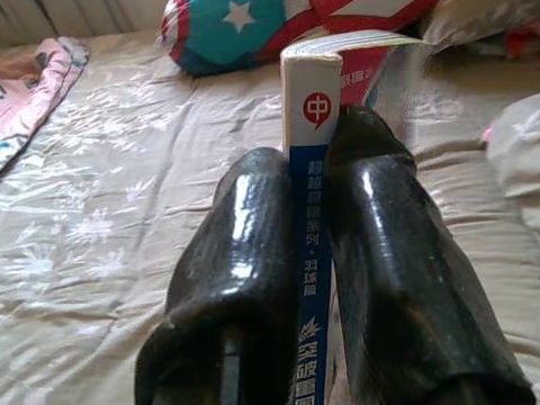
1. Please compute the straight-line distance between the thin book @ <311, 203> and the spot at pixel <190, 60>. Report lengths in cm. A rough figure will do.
112 cm
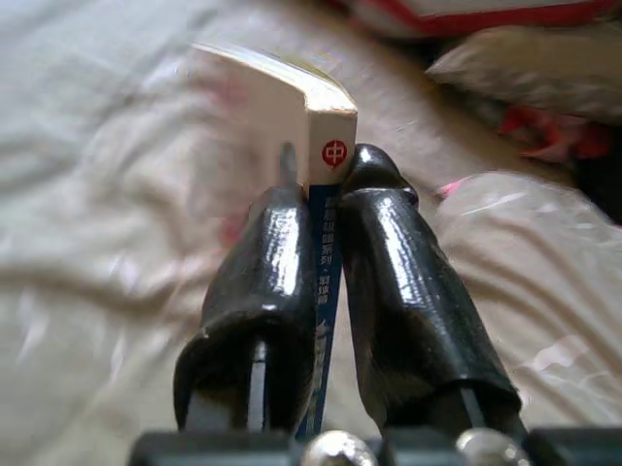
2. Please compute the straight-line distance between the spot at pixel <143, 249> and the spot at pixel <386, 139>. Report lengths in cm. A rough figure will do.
39 cm
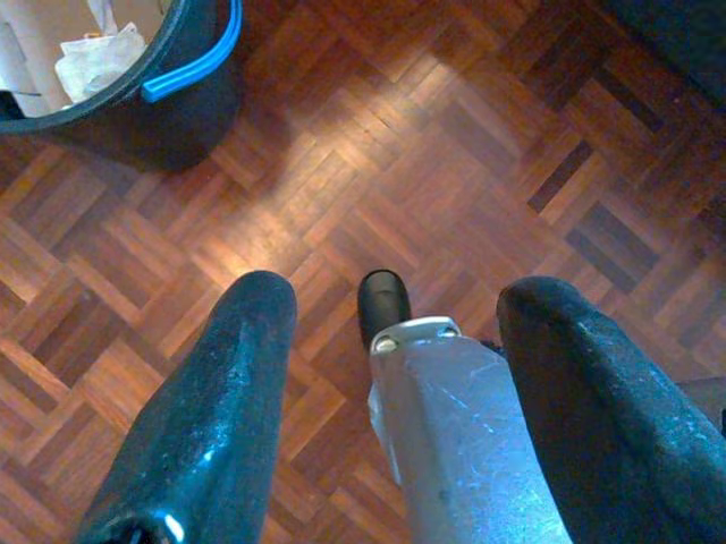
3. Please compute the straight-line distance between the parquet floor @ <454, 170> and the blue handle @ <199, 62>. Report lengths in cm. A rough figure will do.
38 cm
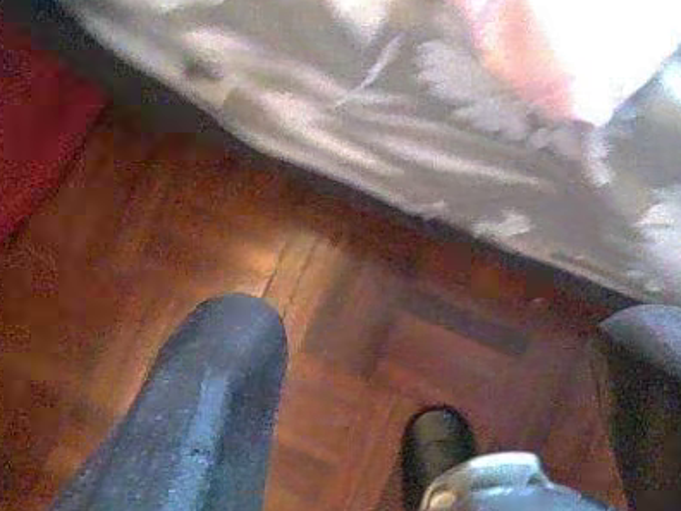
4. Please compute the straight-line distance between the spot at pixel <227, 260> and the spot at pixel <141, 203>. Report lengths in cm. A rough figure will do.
10 cm
